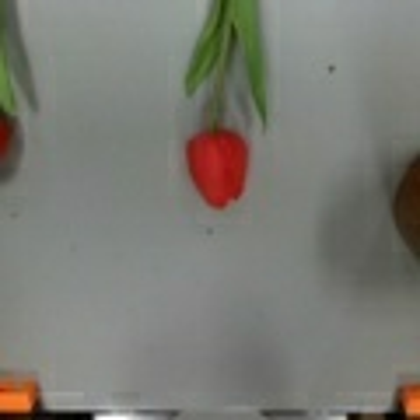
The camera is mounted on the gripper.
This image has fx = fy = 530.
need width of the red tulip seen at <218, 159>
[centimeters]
~3.1 centimeters.
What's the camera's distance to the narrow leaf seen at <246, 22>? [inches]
~10.6 inches.
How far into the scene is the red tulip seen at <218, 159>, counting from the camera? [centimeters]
~28.9 centimeters.
